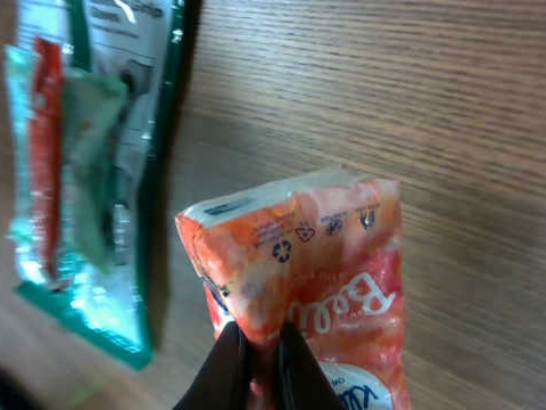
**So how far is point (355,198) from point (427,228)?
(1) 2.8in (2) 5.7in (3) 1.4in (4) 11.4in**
(1)

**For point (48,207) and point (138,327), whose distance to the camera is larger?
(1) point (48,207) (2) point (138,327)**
(2)

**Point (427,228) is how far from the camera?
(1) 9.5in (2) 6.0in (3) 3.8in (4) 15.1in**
(2)

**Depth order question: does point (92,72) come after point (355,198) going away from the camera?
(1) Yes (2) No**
(1)

